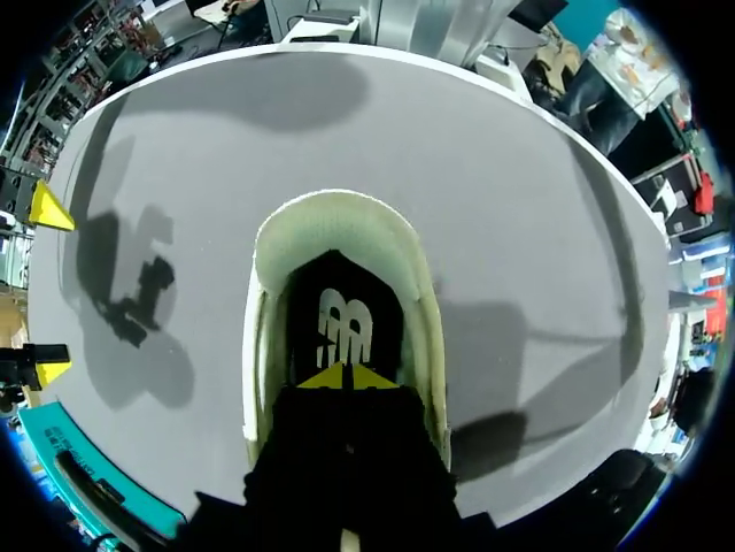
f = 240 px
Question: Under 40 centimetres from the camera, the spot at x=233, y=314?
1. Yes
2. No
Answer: 1

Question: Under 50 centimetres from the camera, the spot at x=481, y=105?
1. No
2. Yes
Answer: 2

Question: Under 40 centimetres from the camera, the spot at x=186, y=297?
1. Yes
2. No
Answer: 1

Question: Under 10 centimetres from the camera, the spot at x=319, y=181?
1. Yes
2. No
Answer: 2

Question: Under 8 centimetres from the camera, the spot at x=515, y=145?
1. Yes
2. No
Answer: 2

